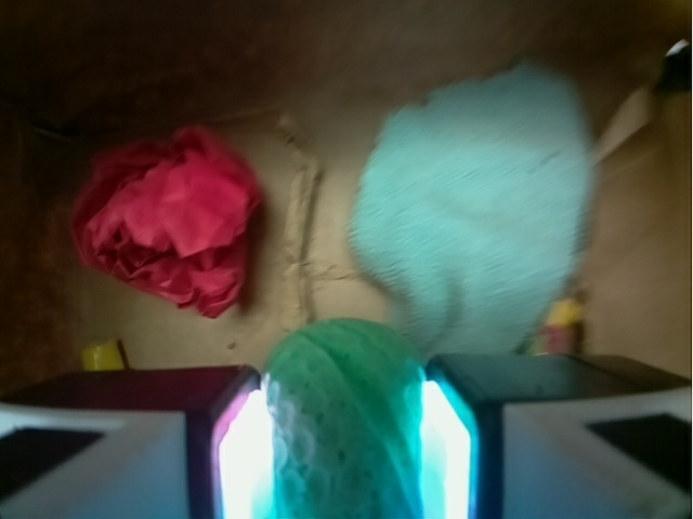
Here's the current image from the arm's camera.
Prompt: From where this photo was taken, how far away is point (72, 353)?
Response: 136 millimeters

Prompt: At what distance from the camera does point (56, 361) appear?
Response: 133 millimeters

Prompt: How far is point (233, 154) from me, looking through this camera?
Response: 140 millimeters

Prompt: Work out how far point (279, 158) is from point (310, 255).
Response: 40 millimeters

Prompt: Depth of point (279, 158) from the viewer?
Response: 140 millimeters

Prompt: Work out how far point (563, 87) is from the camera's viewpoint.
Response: 125 millimeters

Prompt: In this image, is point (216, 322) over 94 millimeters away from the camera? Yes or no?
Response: Yes

